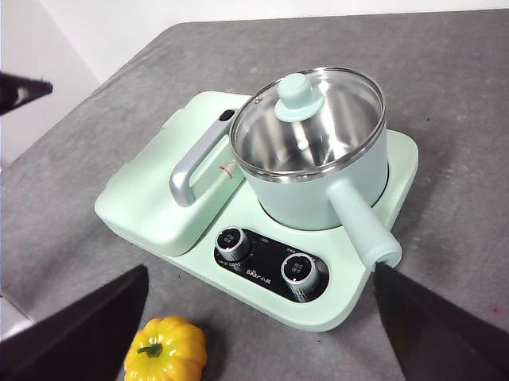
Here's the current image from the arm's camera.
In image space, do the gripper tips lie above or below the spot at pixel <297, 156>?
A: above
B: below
B: below
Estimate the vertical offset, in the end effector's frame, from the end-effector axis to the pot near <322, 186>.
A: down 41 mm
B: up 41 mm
A: down 41 mm
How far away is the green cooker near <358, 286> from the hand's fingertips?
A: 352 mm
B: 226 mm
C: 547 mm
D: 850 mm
B: 226 mm
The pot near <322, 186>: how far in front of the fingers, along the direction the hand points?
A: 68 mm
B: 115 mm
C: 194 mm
C: 194 mm
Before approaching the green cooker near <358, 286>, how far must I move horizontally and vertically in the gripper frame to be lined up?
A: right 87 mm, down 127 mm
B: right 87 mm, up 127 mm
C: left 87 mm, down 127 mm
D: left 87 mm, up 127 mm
A: right 87 mm, down 127 mm
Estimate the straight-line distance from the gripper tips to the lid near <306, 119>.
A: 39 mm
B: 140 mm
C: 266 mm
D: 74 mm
C: 266 mm
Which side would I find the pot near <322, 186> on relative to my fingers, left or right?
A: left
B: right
B: right
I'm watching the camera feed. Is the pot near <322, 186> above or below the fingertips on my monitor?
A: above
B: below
A: above
